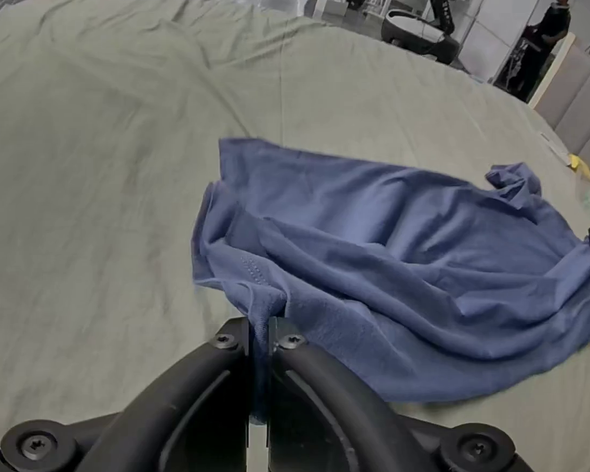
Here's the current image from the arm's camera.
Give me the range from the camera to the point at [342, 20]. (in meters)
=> 2.64 m
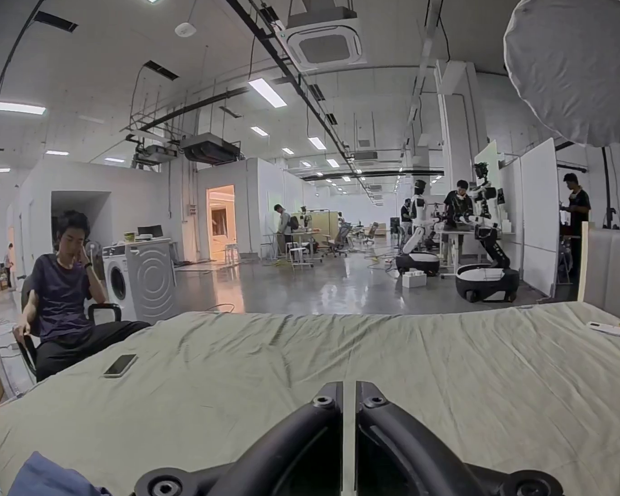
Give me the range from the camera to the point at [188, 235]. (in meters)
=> 7.27 m
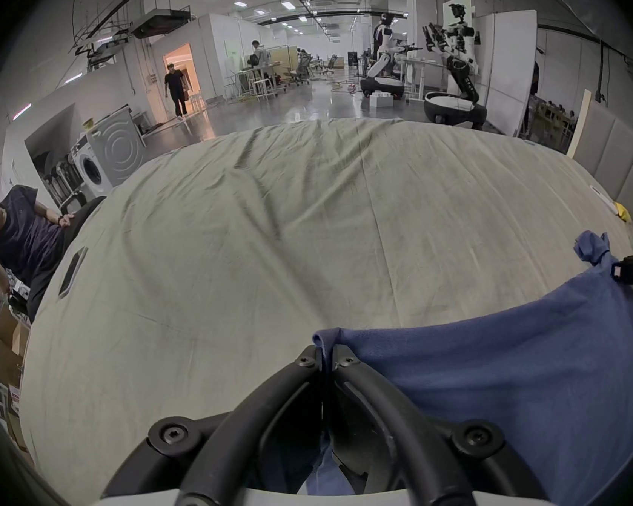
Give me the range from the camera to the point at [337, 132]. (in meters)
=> 0.49 m
